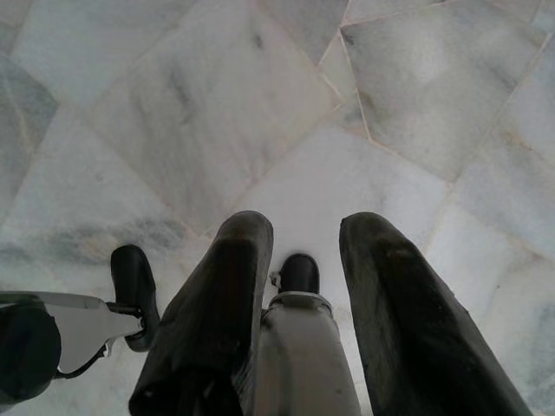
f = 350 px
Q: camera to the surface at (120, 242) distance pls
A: Roughly 648 mm
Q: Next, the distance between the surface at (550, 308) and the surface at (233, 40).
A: Roughly 740 mm
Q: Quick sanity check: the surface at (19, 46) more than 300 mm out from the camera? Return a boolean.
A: True
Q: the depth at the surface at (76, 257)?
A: Roughly 653 mm
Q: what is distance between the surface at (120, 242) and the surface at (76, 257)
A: Roughly 91 mm
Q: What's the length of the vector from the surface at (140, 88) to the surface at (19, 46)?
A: Roughly 237 mm
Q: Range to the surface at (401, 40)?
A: Roughly 618 mm
